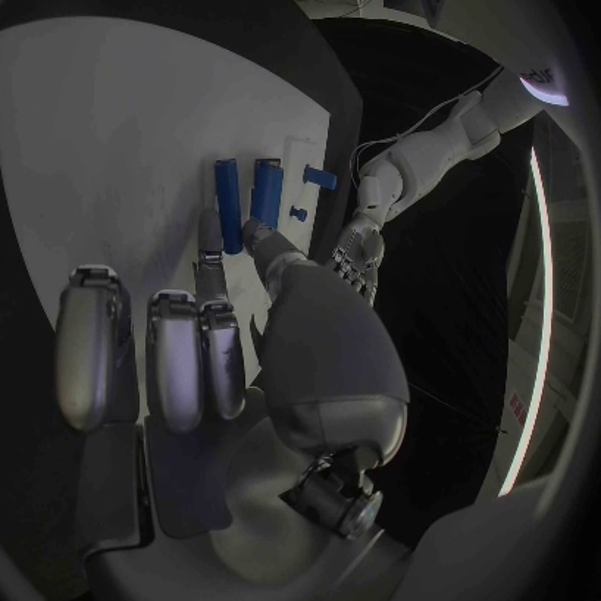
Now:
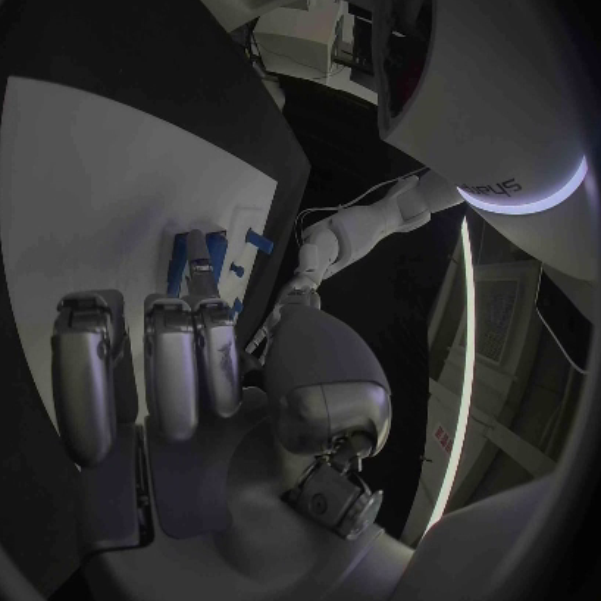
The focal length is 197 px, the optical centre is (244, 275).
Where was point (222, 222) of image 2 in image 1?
[274, 153]
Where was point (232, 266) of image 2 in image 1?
[293, 210]
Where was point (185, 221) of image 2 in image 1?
[229, 152]
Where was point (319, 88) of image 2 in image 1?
[354, 22]
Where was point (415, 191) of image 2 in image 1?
[479, 109]
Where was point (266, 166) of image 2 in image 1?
[316, 93]
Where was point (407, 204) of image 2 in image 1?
[473, 125]
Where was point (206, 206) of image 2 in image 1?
[252, 134]
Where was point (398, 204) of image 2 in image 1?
[464, 126]
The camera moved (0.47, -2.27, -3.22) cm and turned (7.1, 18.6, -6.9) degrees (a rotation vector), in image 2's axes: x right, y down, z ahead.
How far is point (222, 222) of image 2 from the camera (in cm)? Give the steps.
Same point in image 1: (274, 153)
Lens distortion: too large to triangulate
Depth ≈ 23.0 cm
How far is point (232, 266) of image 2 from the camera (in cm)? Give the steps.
Same point in image 1: (293, 210)
Lens distortion: too large to triangulate
Depth ≈ 28.6 cm
